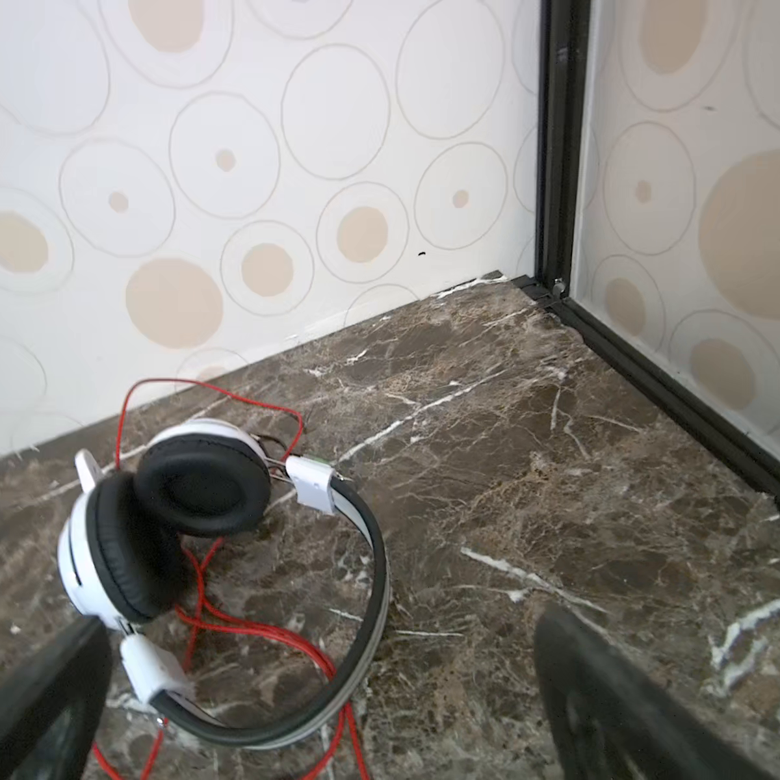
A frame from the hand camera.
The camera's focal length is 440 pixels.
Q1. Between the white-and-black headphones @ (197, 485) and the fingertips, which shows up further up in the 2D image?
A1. the white-and-black headphones @ (197, 485)

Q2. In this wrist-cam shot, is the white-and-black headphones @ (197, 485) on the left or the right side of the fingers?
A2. left

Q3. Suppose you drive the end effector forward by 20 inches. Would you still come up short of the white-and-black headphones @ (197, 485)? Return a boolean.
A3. false

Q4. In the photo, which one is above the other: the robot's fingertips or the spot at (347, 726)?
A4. the robot's fingertips

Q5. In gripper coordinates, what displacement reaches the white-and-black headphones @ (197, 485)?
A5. left: 3.6 inches, then down: 4.8 inches, then forward: 7.8 inches

